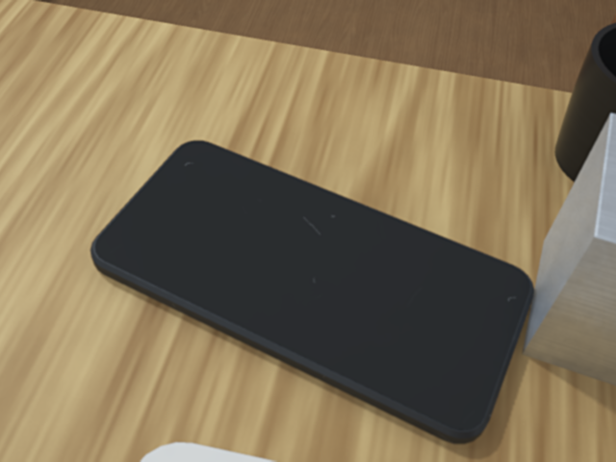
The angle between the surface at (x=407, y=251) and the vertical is 90 deg.
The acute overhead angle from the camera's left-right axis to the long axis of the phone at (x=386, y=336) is 27 deg.
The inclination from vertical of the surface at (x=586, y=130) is 4 deg.
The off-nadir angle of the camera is 38 deg.
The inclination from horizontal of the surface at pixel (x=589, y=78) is 88 deg.
